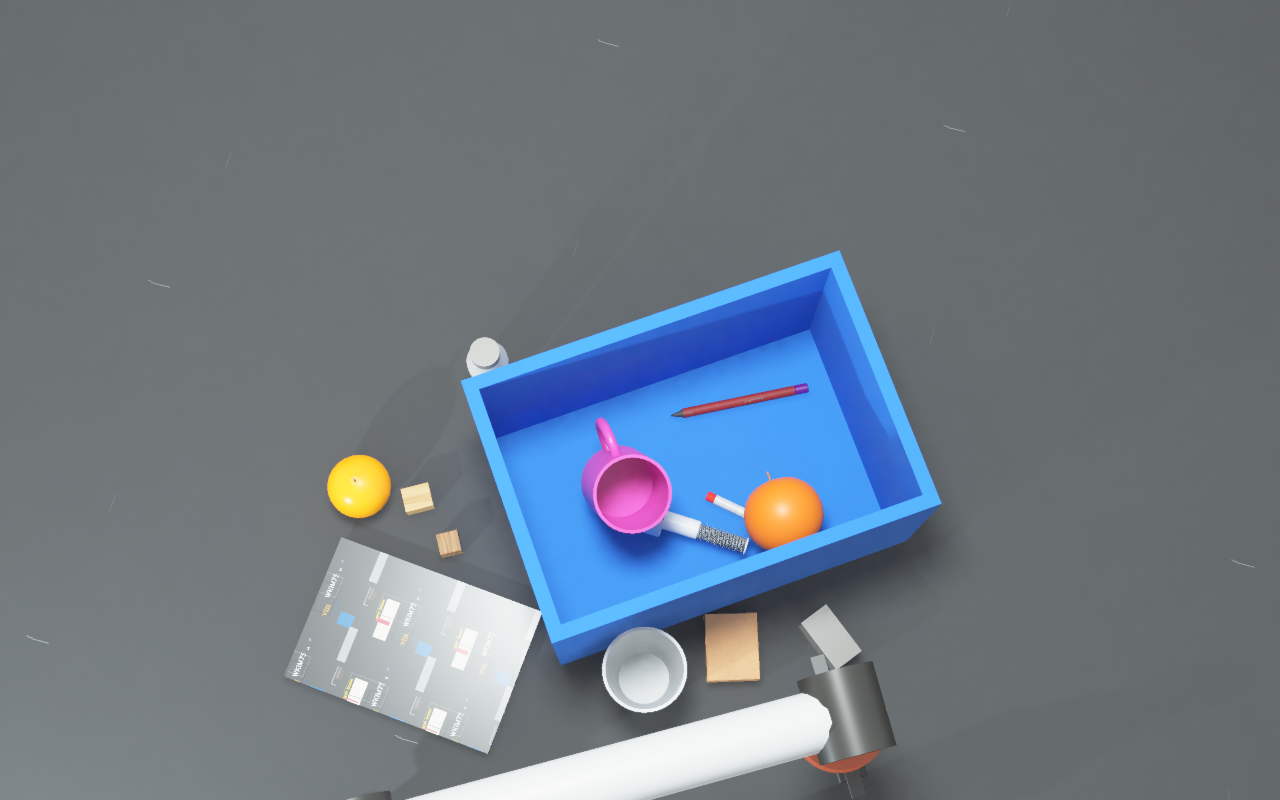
**Question:** camera to the bolt at pixel (698,531) distance pls
a: 1.8 m
b: 0.9 m
c: 0.2 m
d: 0.5 m
**Answer:** a

**Question:** 4 m: is the point at (828,338) farther than that from the camera?
a: No
b: Yes
**Answer:** a

**Question:** How much is the distance from the pen at pixel (742,401) to the block at pixel (829,637)?
a: 0.2 m
b: 0.3 m
**Answer:** b

**Question:** Can you estimate how far the point at (553,536) is from the point at (725,471) (m)? A rough figure will do.
**Answer:** 0.2 m

**Question:** Give an estimate of the distance between the book at pixel (414,645) and the bolt at pixel (698,531).
a: 0.3 m
b: 0.7 m
c: 1.5 m
d: 0.1 m
**Answer:** a

